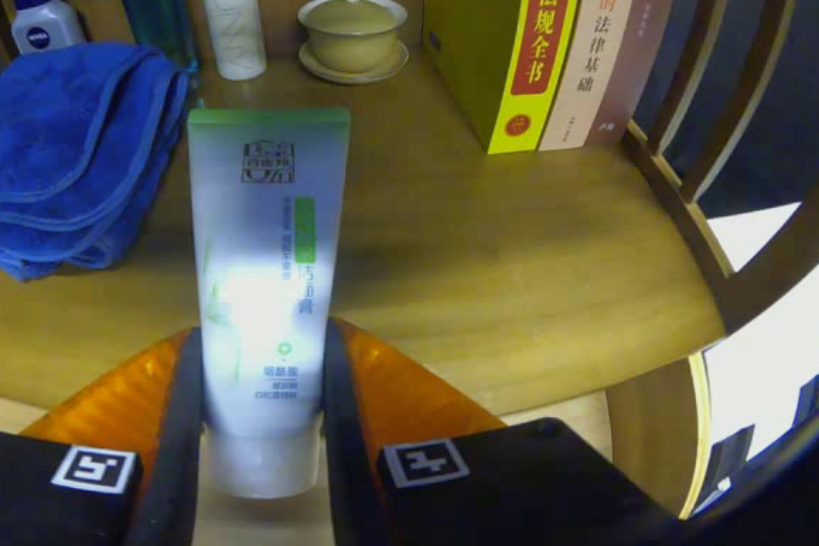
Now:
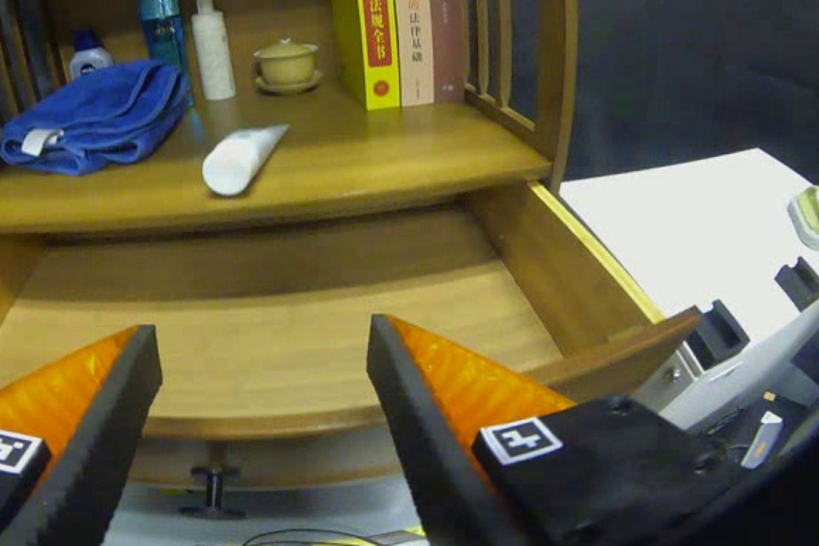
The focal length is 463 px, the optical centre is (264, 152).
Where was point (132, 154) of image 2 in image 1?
[97, 261]
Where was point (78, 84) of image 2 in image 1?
[6, 98]
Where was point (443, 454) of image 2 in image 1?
on the gripper
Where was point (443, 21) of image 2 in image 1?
[630, 37]
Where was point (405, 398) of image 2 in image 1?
on the gripper
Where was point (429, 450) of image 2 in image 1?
on the gripper
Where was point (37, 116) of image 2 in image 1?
out of view
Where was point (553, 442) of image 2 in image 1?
on the gripper
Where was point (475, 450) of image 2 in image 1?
on the gripper
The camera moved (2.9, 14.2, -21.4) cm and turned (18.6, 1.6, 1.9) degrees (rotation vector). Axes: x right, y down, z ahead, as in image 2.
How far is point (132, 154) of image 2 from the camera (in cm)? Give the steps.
Same point in image 1: (97, 261)
Lens distortion: too large to triangulate
Depth by eye ≈ 42.1 cm
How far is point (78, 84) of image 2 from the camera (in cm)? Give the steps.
Same point in image 1: (6, 98)
Lens distortion: too large to triangulate
Depth by eye ≈ 47.0 cm
